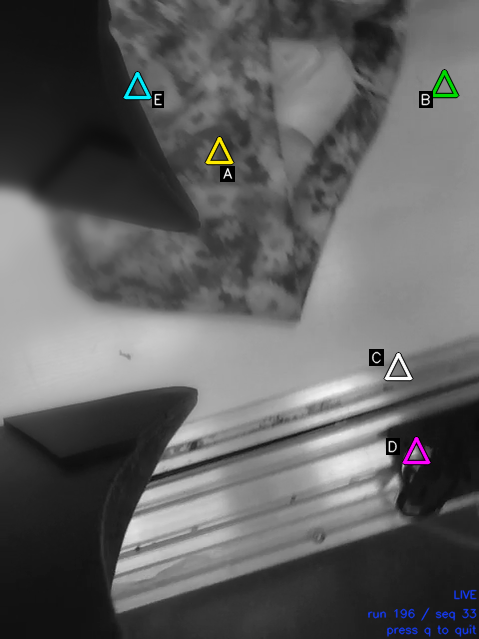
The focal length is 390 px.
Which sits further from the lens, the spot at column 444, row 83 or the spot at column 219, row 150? the spot at column 444, row 83
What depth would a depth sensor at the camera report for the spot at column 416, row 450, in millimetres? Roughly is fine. approximately 326 millimetres
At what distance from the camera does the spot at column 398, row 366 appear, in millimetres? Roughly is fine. approximately 339 millimetres
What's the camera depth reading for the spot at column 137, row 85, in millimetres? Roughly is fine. approximately 333 millimetres
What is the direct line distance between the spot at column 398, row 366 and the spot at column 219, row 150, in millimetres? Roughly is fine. approximately 235 millimetres
